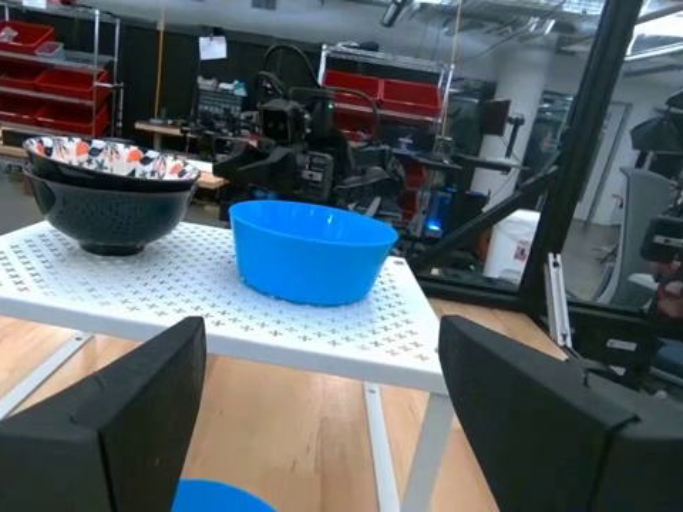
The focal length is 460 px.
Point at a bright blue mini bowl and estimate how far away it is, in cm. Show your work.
Location: (312, 249)
Edges: (236, 242), (382, 266)
Apparent size = sqrt((382 - 236)**2 + (266 - 242)**2) = 148 px
True size ~ 9.5 cm
Distance = focal length * true size / apparent size = 460 * 9.5 / 148 = 29.5 cm
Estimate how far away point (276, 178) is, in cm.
57.4
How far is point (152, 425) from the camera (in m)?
0.07
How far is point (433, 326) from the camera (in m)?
0.29
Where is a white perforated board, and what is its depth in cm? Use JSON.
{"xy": [23, 276], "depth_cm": 27.1}
